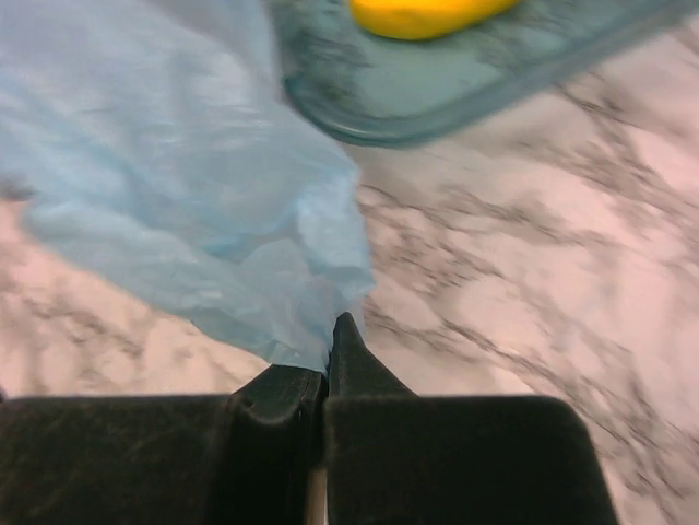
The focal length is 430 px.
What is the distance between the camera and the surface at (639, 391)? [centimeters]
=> 28.2 centimeters
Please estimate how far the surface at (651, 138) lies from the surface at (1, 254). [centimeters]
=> 55.0 centimeters
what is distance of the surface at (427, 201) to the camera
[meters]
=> 0.328 meters
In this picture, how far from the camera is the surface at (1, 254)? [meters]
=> 0.388 meters
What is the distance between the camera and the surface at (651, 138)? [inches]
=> 12.1 inches
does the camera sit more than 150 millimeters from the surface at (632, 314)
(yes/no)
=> Yes
